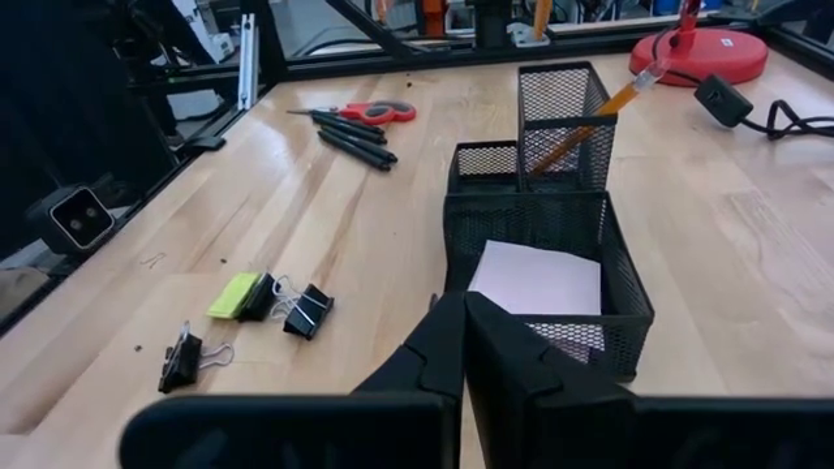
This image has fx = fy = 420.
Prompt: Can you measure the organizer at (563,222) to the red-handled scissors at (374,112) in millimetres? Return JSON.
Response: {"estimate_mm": 324}

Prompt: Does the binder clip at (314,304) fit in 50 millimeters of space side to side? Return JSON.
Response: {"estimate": true}

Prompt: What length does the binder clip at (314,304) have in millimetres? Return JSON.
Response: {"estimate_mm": 34}

